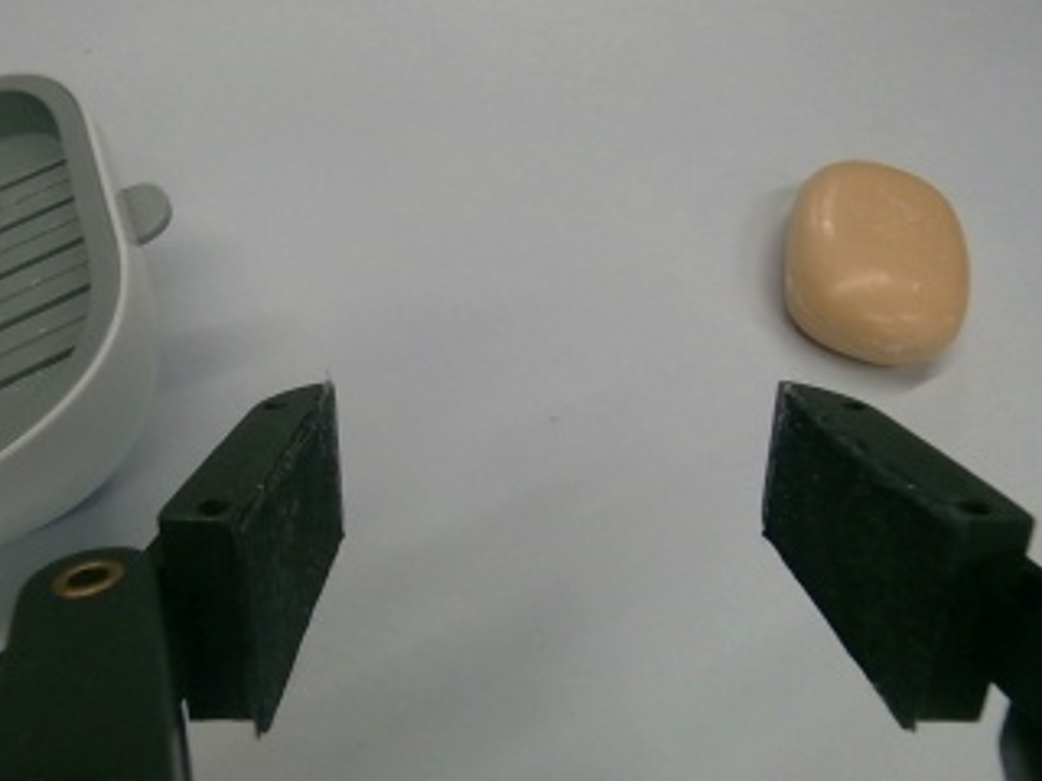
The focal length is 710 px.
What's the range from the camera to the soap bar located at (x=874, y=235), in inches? The estimated depth of the soap bar located at (x=874, y=235) from the camera is 8.8 in.
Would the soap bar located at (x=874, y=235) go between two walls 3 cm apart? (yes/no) No.
